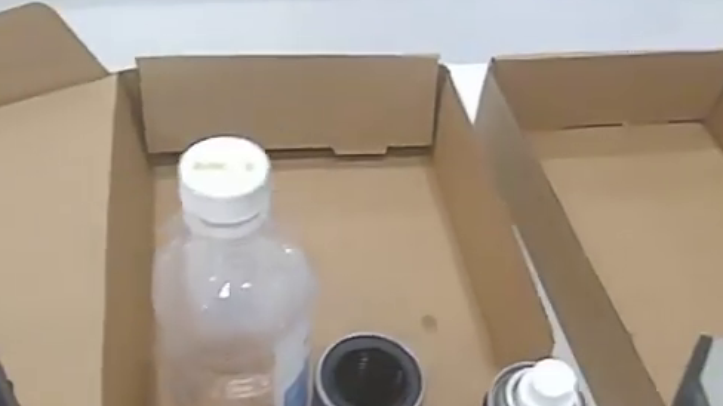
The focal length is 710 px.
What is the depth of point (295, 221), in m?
0.470
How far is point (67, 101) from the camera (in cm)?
44.5
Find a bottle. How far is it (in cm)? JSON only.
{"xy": [233, 297], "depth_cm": 26.0}
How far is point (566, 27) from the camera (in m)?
2.166
